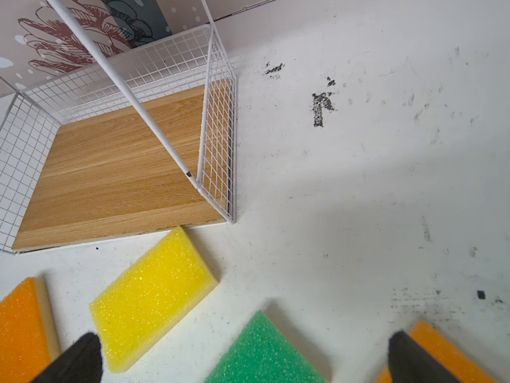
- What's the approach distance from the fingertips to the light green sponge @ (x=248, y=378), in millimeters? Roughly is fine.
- 69 millimetres.
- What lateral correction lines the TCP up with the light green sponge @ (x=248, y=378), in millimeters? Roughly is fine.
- 5 millimetres right.
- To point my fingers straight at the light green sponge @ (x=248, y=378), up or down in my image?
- Down.
